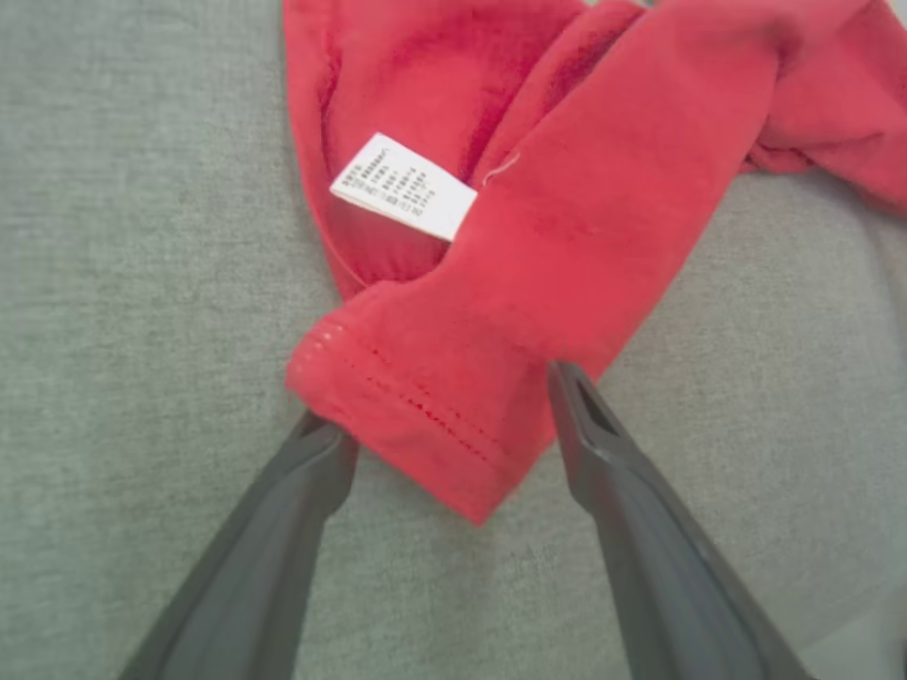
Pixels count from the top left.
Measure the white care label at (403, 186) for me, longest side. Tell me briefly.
My estimate is 3.4 cm.
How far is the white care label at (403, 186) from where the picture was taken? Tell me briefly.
The depth is 12.5 cm.
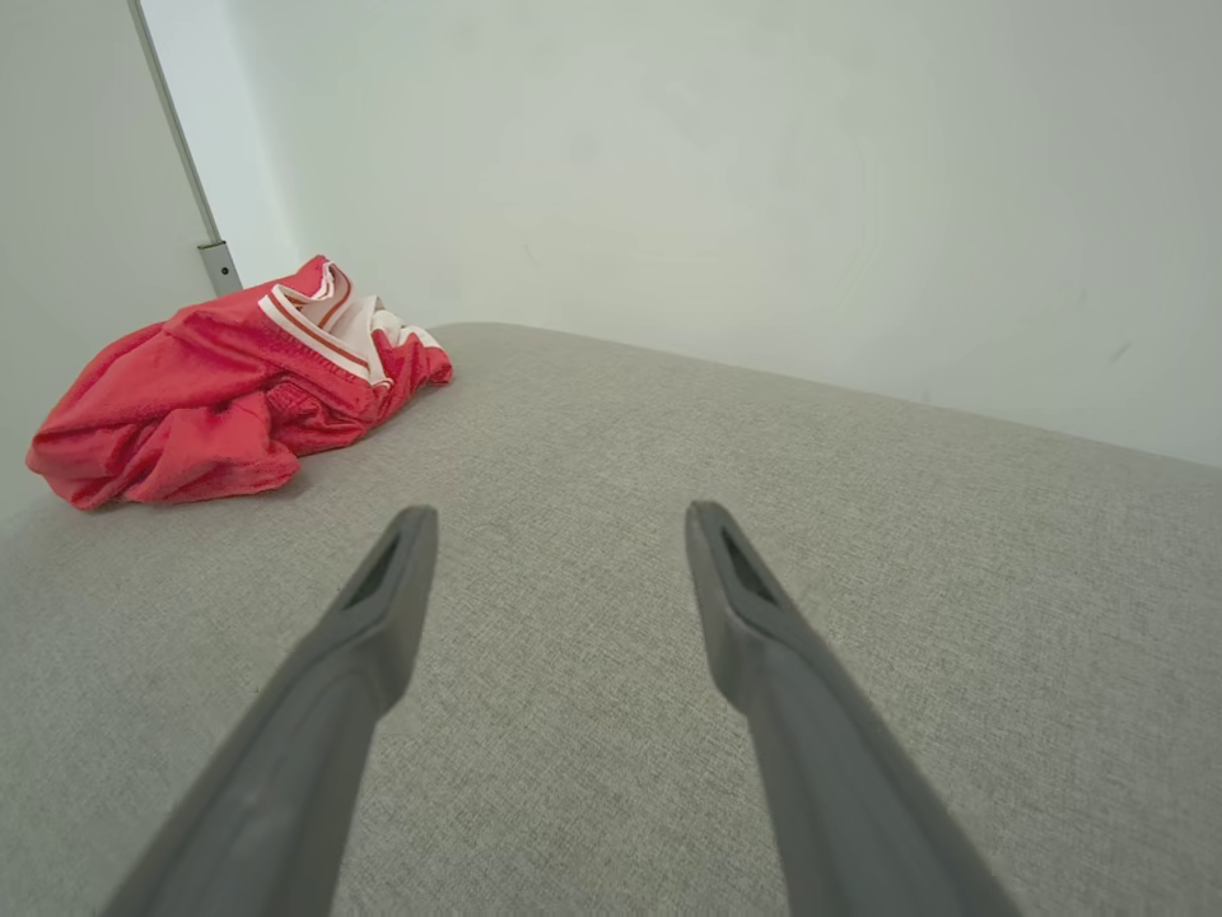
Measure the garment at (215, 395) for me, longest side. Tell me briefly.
My estimate is 23.8 cm.
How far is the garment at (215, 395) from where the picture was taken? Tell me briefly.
The depth is 35.7 cm.
